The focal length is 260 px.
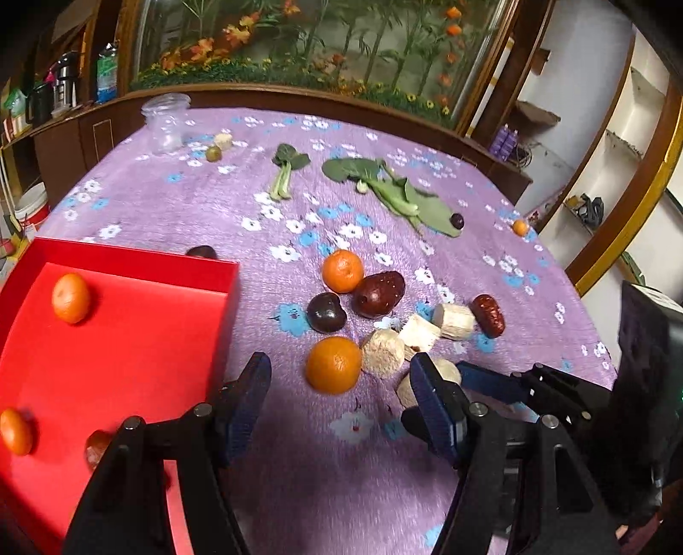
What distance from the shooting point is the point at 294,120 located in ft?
1.615

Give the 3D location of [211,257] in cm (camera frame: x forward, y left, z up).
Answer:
(18.3, 9.9, 2.3)

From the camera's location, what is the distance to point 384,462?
13.4 centimetres

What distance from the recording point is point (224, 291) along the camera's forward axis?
0.178 metres

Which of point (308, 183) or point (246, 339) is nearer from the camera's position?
point (246, 339)

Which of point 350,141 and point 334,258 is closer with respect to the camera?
point 334,258

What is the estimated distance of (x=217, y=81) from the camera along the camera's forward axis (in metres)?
0.818

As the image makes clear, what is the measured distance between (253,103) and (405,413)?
126.6 centimetres

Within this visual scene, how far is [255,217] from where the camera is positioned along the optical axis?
0.811 feet

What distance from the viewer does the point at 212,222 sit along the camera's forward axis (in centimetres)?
22.7

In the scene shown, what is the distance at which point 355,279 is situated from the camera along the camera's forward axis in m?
0.198

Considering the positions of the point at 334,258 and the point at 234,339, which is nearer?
the point at 234,339

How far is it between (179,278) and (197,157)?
246mm

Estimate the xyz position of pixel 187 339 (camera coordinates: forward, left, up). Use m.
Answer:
(0.151, 0.102, -0.034)

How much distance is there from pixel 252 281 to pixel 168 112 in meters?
0.308

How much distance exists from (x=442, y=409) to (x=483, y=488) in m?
0.035

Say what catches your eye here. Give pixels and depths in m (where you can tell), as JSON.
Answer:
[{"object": "red tray", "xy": [128, 342], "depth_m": 0.134}, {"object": "date", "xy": [96, 446]}, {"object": "purple tablecloth", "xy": [384, 491], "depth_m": 0.121}]

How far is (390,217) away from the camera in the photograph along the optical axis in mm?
304
